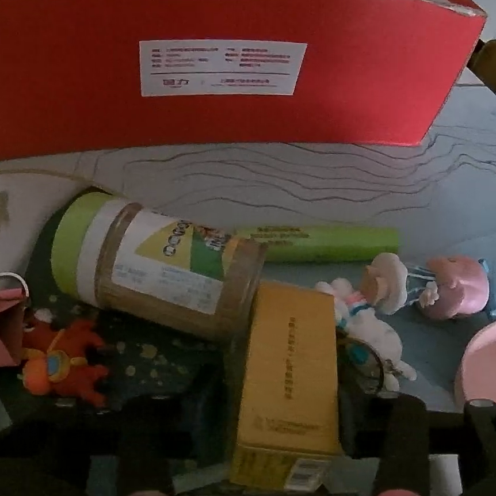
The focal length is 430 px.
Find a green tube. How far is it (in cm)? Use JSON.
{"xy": [324, 242], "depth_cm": 18.9}
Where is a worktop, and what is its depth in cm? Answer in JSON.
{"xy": [479, 187], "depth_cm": 25.3}
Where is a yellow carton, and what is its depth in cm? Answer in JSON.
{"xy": [287, 384], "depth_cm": 11.4}
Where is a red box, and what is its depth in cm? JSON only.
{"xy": [216, 65], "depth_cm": 18.3}
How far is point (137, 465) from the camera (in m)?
0.068
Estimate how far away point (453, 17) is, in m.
0.171
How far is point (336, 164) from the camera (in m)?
0.239
